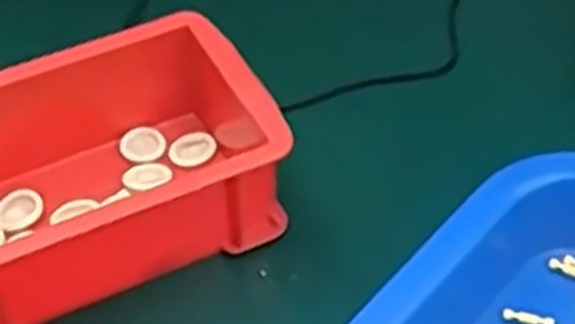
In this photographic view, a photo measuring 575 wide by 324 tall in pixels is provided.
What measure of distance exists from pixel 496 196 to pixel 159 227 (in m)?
0.13

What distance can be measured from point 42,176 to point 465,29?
0.718 feet

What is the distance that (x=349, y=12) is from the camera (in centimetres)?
51.4

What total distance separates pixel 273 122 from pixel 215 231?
0.05m

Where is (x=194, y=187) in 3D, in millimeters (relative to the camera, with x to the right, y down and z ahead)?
(-34, 9, 355)

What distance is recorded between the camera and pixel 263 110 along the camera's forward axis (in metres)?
0.37

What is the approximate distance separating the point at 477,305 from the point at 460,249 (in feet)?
0.09

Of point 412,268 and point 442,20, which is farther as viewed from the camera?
point 442,20

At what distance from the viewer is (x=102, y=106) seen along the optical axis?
0.43 meters

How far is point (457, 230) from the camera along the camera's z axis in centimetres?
36.0

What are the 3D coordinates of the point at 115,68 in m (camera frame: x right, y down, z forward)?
(-0.073, -0.040, 0.418)

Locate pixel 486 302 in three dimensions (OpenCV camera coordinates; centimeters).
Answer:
(7.5, 5.3, 37.1)

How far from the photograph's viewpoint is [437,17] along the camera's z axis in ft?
1.64

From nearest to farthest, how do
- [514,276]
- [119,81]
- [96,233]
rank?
[96,233]
[514,276]
[119,81]

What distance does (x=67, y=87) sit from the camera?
0.41 metres

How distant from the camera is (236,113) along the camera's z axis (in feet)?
1.45

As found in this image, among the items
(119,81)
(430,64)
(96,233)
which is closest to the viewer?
(96,233)

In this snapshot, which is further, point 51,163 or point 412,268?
point 51,163

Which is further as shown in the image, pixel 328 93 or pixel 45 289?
pixel 328 93

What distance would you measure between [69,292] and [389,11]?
0.23m

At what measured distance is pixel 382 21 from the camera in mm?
501

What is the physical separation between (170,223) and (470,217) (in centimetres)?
11.2

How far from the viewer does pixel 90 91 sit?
0.42m
